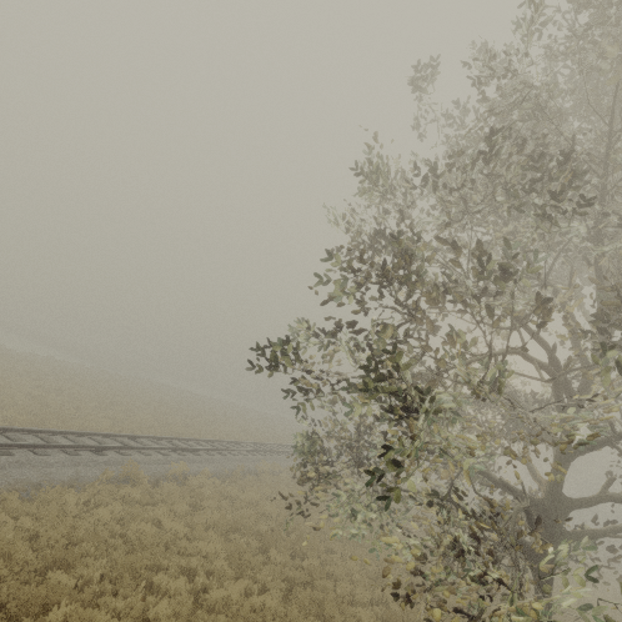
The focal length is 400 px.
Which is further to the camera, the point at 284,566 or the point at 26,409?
the point at 26,409

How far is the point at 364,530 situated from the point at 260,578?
343 cm

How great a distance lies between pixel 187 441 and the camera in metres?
21.6

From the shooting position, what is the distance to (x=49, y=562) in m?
8.00

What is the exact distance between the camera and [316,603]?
381 inches

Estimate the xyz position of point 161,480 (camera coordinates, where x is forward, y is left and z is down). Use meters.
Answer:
(15.21, 5.46, 6.34)

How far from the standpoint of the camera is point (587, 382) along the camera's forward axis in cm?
961

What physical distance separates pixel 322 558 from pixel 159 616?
6.51 metres

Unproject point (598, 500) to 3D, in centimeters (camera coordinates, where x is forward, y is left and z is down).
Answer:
(878, -689, 451)

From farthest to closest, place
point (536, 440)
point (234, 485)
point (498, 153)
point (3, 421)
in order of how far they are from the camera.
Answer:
1. point (234, 485)
2. point (3, 421)
3. point (498, 153)
4. point (536, 440)

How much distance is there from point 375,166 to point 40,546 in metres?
10.5

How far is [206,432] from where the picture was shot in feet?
91.3

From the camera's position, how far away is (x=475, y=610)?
5.65 metres

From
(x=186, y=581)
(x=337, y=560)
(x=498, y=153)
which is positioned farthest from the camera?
(x=337, y=560)

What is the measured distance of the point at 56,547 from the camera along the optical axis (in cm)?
861

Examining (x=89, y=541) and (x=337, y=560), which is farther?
(x=337, y=560)

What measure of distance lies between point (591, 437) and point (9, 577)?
939 centimetres

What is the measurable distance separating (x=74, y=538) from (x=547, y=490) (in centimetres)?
1131

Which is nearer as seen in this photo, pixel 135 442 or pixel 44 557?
pixel 44 557

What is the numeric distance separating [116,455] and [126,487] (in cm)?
310

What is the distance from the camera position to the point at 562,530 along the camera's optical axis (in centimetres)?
896

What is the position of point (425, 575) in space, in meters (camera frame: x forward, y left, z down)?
(6.38, -1.94, 4.43)

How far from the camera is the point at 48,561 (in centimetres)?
798
